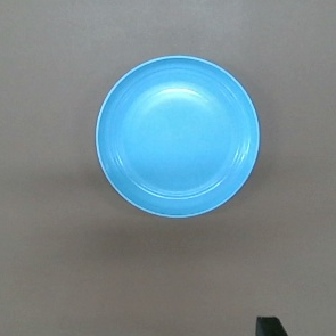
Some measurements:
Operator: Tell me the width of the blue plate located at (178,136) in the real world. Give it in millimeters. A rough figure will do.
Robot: 199
